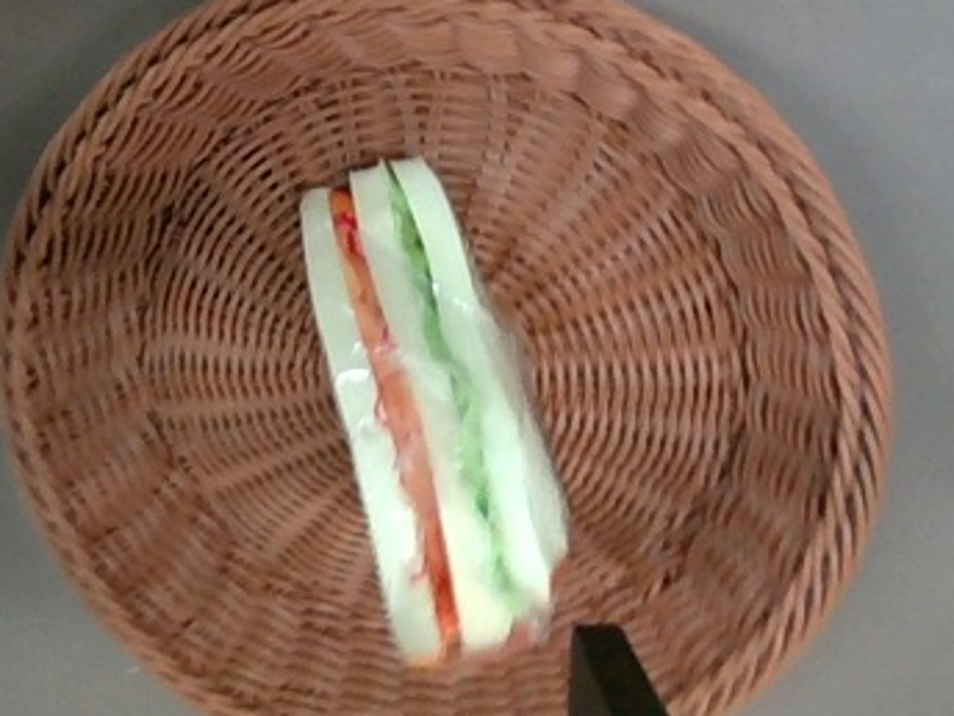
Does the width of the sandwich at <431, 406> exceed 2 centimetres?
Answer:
yes
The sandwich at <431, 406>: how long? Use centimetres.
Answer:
14.8 centimetres
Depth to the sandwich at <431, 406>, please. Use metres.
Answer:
0.308 metres
